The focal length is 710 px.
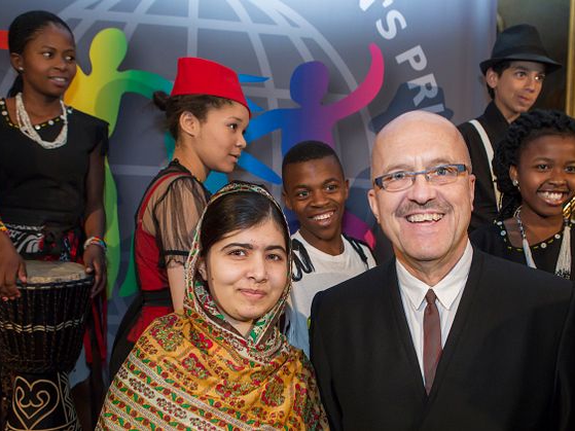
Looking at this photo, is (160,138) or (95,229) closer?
(95,229)

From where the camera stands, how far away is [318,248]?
3.23 m

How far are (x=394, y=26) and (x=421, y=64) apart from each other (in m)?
0.29

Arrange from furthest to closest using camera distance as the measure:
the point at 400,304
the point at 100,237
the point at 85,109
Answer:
the point at 85,109 → the point at 100,237 → the point at 400,304

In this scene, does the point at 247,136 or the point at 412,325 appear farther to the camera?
the point at 247,136

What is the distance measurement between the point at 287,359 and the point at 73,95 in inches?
98.7

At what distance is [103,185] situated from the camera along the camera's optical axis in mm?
3516

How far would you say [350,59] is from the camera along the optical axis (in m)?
4.42

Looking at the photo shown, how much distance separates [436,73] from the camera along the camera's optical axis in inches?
178

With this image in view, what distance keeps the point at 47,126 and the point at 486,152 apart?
2087 mm

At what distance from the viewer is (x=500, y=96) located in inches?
147

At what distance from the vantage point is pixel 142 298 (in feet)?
9.56

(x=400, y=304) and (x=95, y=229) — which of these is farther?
(x=95, y=229)

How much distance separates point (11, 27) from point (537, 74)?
2.62 metres

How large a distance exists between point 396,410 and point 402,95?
9.95 ft

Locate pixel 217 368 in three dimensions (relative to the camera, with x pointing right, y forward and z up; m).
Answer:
(-0.20, 2.04, -0.44)

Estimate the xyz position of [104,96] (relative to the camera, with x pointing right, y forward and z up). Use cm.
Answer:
(-105, 407, 68)

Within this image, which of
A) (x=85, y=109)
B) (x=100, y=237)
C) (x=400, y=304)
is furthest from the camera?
(x=85, y=109)

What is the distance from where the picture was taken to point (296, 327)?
298 cm

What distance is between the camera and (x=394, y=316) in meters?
1.83

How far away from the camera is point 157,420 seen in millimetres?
2021

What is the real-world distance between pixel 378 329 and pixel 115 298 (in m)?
2.63

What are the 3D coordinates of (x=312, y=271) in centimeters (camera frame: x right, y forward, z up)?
(11, 311, -24)
